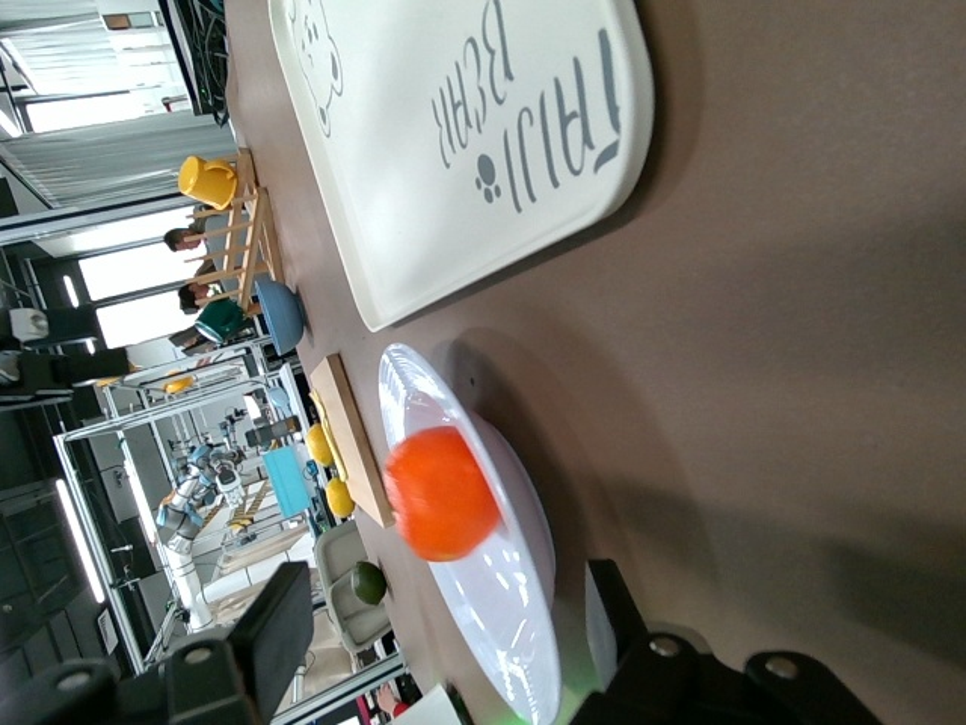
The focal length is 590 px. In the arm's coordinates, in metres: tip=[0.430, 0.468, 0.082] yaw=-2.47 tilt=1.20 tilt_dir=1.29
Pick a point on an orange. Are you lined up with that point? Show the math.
Orange: at (438, 490)
Spot straight below the gripper: (667, 479)
Offset right in the image ~ -0.096 m
Offset up in the image ~ -0.087 m
Image right, in the arm's axes = (cos(yaw), sin(yaw)) = (cos(-2.47), sin(-2.47)) = (-0.783, -0.622)
Image up, in the arm's axes = (-sin(yaw), cos(yaw)) = (0.622, -0.783)
Move = offset right * image right + offset up * image up = -0.096 * (-0.783, -0.622) + (-0.087) * (0.622, -0.783) = (0.021, 0.128) m
New position = tip + move = (0.430, 0.468) + (0.021, 0.128) = (0.451, 0.596) m
Distance to move = sqrt(0.021**2 + 0.128**2) = 0.130 m
Lined up (within 0.02 m)? 0.130 >= 0.02, so no
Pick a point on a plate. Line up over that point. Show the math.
Plate: at (498, 589)
Spot straight below the gripper: (667, 479)
Offset right in the image ~ -0.084 m
Offset up in the image ~ -0.188 m
Image right, in the arm's axes = (cos(yaw), sin(yaw)) = (cos(-2.47), sin(-2.47)) = (-0.783, -0.622)
Image up, in the arm's axes = (-sin(yaw), cos(yaw)) = (0.622, -0.783)
Move = offset right * image right + offset up * image up = -0.084 * (-0.783, -0.622) + (-0.188) * (0.622, -0.783) = (-0.051, 0.199) m
New position = tip + move = (0.430, 0.468) + (-0.051, 0.199) = (0.379, 0.667) m
Distance to move = sqrt((-0.051)**2 + 0.199**2) = 0.205 m
Lined up before the move (within 0.02 m)? 0.205 >= 0.02, so no
